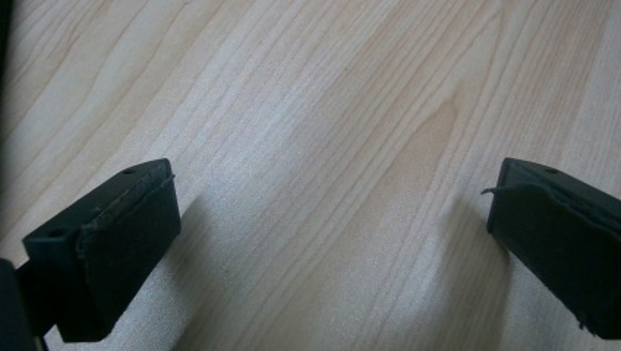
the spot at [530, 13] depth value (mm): 131
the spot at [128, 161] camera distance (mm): 104
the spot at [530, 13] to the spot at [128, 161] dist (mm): 166
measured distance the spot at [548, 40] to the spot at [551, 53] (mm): 7
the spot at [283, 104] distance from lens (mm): 113
